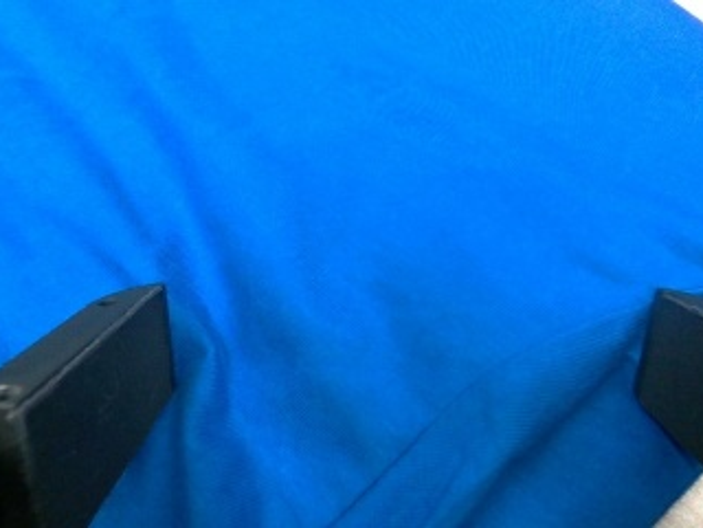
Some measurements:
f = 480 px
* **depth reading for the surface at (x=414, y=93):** 0.12m
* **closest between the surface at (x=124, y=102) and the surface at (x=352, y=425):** The surface at (x=352, y=425)
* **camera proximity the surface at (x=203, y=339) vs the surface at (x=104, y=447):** The surface at (x=104, y=447)
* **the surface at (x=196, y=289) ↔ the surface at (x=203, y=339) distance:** 0.01m
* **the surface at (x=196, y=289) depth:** 0.10m
